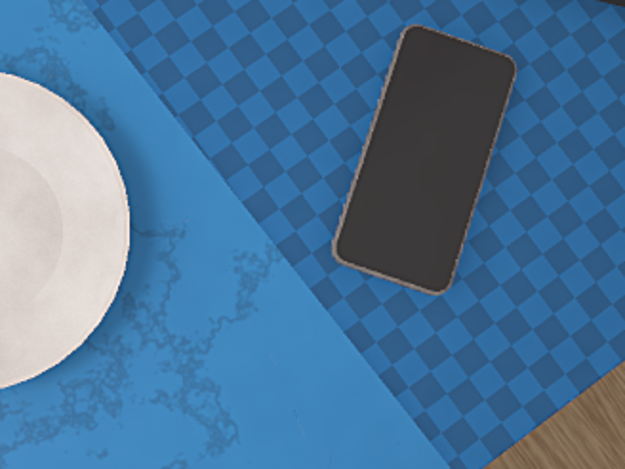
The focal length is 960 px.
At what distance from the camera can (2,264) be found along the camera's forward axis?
536mm

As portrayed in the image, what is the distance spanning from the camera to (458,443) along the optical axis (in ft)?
1.868

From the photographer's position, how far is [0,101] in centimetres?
53.4

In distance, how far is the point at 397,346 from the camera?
0.571 meters

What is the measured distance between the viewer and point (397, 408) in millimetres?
565

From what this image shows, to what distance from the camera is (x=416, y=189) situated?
0.575 m

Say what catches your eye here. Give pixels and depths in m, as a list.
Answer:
- phone (423, 161): 0.578 m

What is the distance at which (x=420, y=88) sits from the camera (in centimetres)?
58.3
